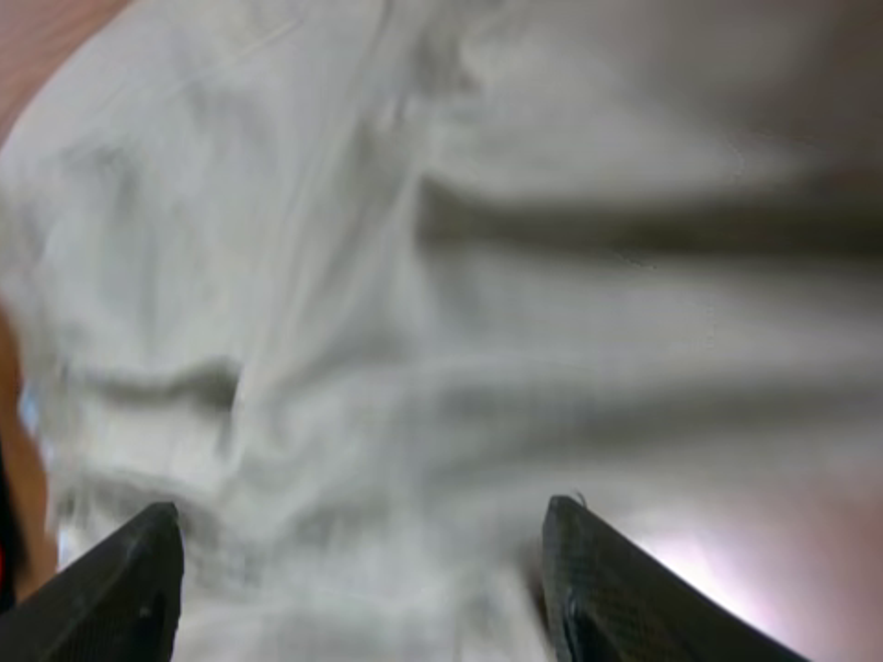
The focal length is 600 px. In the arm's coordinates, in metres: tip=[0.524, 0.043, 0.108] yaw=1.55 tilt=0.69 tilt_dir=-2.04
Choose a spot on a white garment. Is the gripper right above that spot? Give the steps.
White garment: at (311, 192)
Going straight down, the gripper lands at: (584, 393)
Error right in the picture ≈ -0.111 m
Error up in the picture ≈ 0.067 m
Picture right, in the arm's axes = (cos(yaw), sin(yaw)) = (cos(1.55), sin(1.55)) = (0.021, 1.000)
Picture up, in the arm's axes = (-sin(yaw), cos(yaw)) = (-1.000, 0.021)
Move = error right × picture right + error up × picture up = -0.111 × (0.021, 1.000) + 0.067 × (-1.000, 0.021) = (-0.069, -0.110) m
Goal = tip + move = (0.524, 0.043) + (-0.069, -0.110) = (0.455, -0.067) m
Distance to move = √((-0.069)² + (-0.110)²) = 0.130 m
Lined up (within 0.02 m)? 0.130 ≥ 0.02, so no
